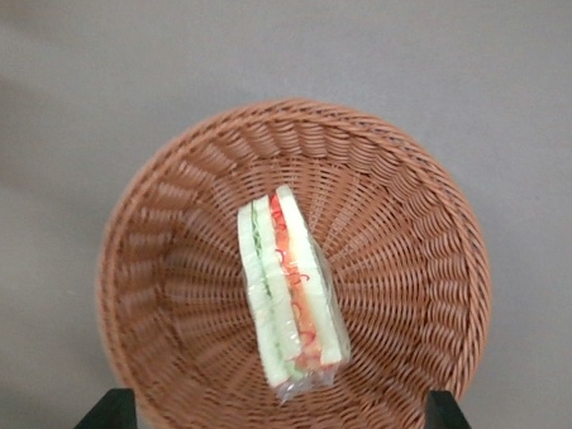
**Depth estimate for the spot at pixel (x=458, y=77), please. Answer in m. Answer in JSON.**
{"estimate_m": 0.394}

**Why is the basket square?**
It isn't square; it's round.

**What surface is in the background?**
It's a plain, smooth grey surface.

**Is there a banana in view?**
No, there's no banana.

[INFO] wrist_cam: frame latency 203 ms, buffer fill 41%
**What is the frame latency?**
The frame latency is 203 ms.

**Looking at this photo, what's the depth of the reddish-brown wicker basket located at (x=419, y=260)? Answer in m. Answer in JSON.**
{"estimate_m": 0.392}

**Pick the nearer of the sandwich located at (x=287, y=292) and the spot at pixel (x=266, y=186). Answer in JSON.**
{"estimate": "sandwich located at (x=287, y=292)"}

